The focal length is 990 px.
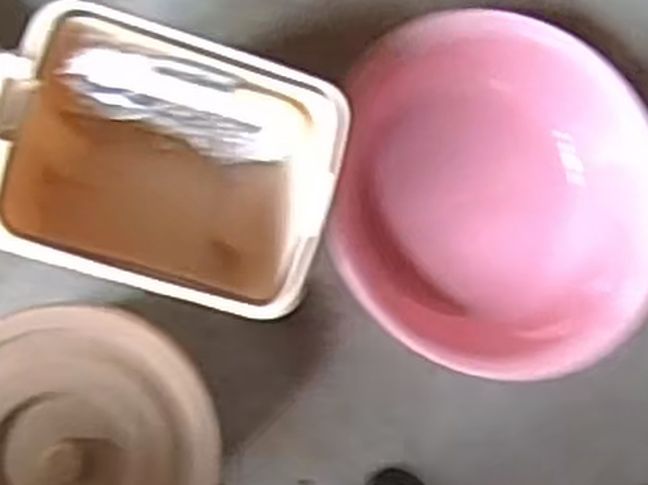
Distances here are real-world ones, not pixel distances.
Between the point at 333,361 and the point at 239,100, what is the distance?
0.386 m

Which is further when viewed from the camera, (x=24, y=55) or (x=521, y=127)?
(x=521, y=127)

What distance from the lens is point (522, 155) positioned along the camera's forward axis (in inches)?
43.70

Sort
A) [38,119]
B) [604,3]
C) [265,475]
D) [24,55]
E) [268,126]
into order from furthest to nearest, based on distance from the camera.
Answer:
[604,3], [265,475], [38,119], [268,126], [24,55]

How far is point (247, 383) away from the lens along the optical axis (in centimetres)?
101.7

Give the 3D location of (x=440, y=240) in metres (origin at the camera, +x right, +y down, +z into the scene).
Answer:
(0.133, -0.003, 1.139)

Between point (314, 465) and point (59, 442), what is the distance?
1.141 feet

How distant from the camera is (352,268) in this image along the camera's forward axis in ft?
3.356

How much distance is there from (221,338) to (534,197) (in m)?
0.387

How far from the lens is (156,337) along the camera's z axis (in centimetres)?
82.4

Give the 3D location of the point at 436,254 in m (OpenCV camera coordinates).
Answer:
(0.129, 0.014, 1.142)

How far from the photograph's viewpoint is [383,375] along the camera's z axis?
110.2 centimetres

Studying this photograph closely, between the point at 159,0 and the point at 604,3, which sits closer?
the point at 159,0

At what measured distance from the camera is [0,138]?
72.0 centimetres

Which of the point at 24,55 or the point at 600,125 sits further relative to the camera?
the point at 600,125

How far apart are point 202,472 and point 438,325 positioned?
362 millimetres

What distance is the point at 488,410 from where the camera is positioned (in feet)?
3.706

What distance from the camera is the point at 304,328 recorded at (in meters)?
1.053

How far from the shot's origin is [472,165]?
3.684 feet

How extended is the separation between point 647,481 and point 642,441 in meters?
0.047

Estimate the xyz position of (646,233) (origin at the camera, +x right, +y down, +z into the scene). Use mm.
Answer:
(345, -9, 1063)

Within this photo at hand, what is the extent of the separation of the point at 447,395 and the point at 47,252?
551 millimetres

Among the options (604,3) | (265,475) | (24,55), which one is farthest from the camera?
(604,3)
